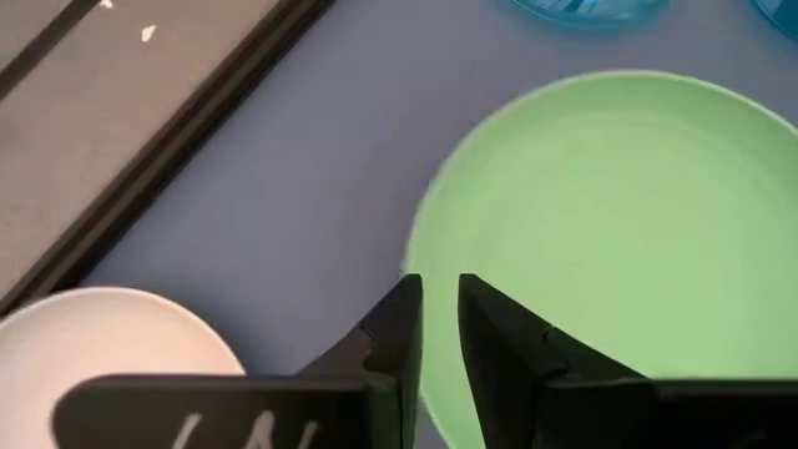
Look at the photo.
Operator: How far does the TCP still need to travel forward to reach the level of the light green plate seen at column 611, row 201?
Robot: 14.5 centimeters
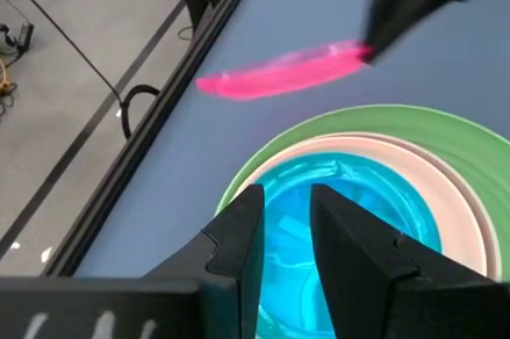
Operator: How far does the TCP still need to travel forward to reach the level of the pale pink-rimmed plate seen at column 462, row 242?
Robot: 11.7 centimeters
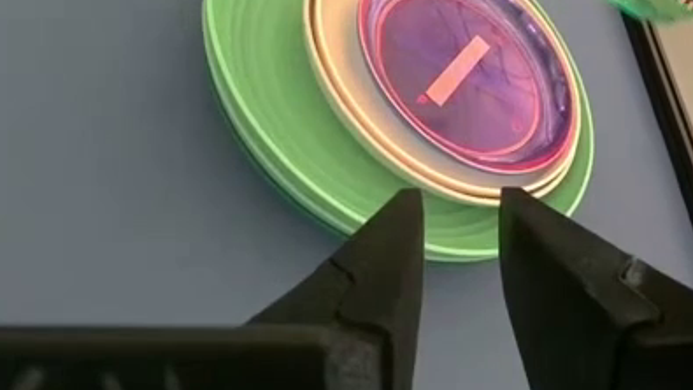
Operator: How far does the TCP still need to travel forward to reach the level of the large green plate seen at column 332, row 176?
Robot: 14.4 centimeters
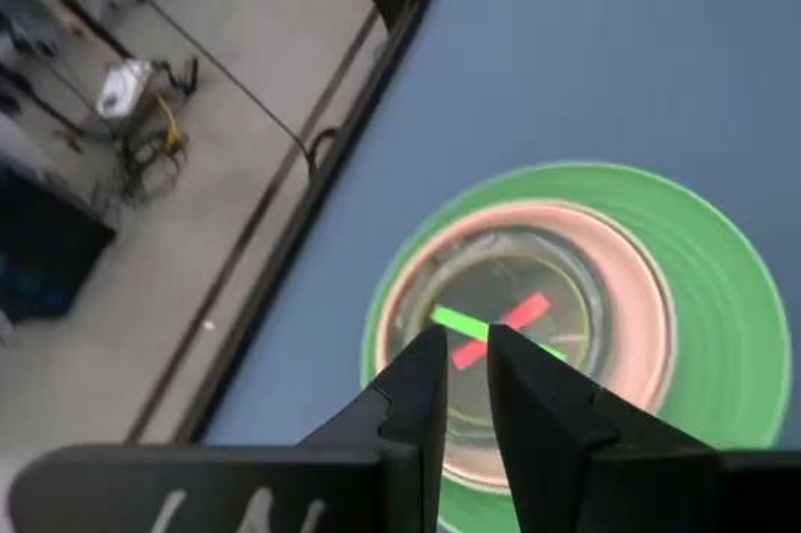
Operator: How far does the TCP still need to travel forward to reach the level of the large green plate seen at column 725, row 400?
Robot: 12.1 centimeters
